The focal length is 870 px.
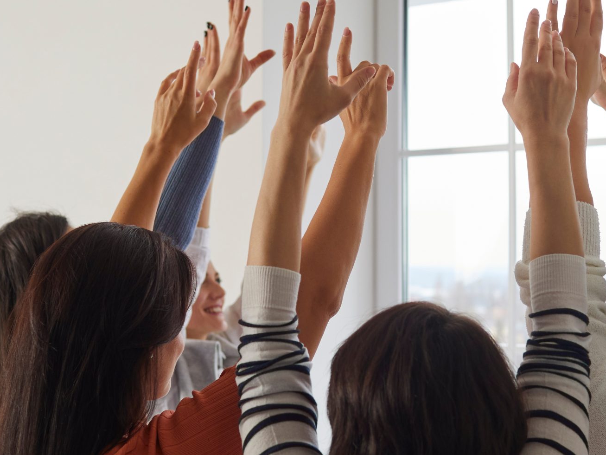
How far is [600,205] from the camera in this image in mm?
2082

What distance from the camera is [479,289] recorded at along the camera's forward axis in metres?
2.26

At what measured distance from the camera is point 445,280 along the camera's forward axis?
2.32 metres

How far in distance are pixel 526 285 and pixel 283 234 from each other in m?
0.27

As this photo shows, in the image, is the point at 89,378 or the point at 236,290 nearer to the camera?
the point at 89,378

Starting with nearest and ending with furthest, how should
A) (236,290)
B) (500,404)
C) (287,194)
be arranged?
(500,404) → (287,194) → (236,290)

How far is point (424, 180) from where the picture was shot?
2.36 meters

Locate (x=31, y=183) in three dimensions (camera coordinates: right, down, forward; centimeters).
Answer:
(-79, -13, 266)

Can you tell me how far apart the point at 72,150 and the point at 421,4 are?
107cm

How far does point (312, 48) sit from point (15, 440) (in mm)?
566

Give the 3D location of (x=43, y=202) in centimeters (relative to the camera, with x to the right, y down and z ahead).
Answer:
(-74, -7, 262)

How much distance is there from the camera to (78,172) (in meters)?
2.55

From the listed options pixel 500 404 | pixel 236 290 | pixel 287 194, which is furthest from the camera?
pixel 236 290

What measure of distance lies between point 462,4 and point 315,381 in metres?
1.07

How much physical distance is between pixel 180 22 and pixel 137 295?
1.46m

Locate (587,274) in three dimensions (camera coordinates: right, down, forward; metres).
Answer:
(0.32, 0.05, 0.95)

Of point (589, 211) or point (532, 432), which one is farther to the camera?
point (589, 211)

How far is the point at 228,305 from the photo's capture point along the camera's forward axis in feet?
7.13

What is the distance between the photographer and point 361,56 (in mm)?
2390

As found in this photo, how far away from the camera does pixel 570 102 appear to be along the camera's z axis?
3.12ft

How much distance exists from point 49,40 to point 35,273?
1.73m

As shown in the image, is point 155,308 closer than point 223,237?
Yes

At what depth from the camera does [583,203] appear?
1009mm
